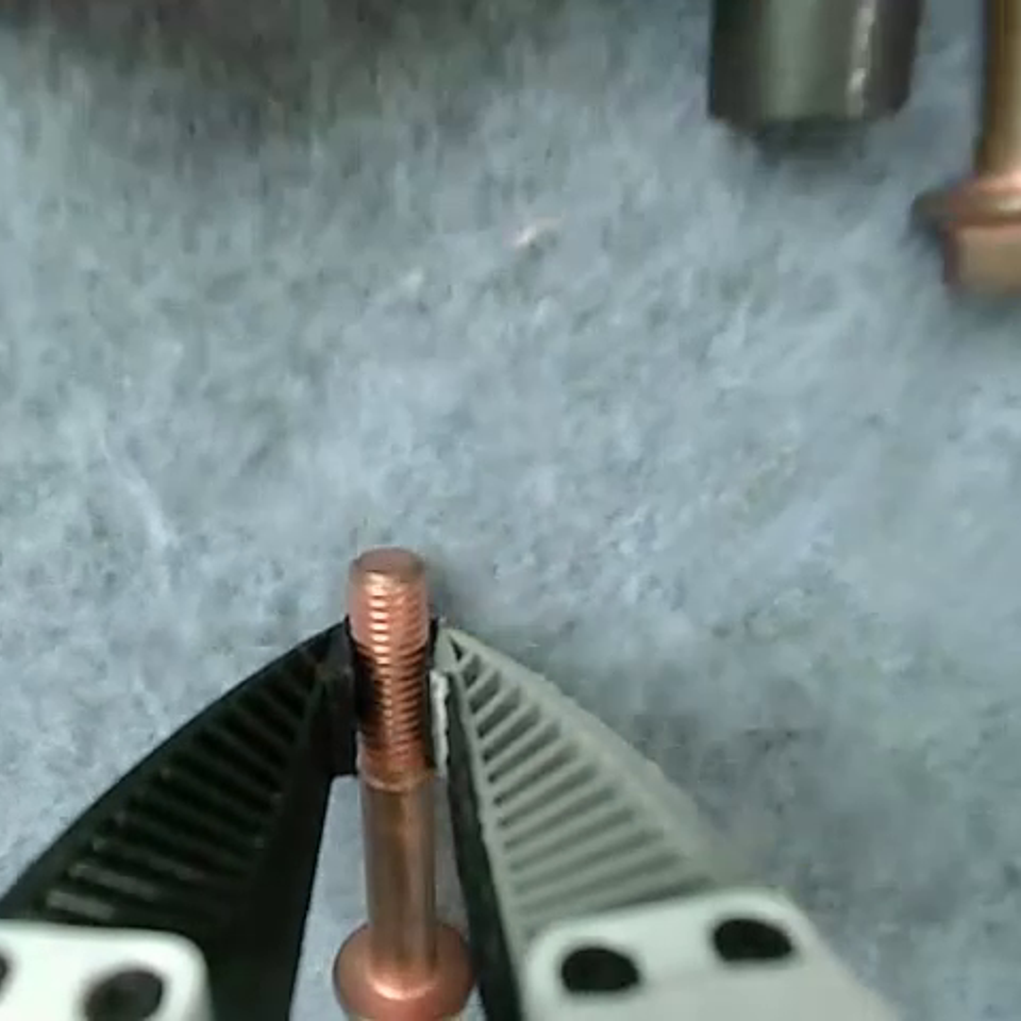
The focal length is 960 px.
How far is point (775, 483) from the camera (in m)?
0.119
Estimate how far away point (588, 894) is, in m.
0.083
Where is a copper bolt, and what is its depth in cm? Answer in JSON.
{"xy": [394, 726], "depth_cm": 12.0}
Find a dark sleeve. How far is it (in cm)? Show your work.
Pixel: (813, 52)
Endpoints: (709, 64), (913, 64)
Size in pixels = 913 − 709 = 204 px
Actual size ≈ 1.8 cm
Depth = focal length × actual size ÷ size in pixels = 960 × 1.8 ÷ 204 = 8.5 cm
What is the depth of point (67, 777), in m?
0.142
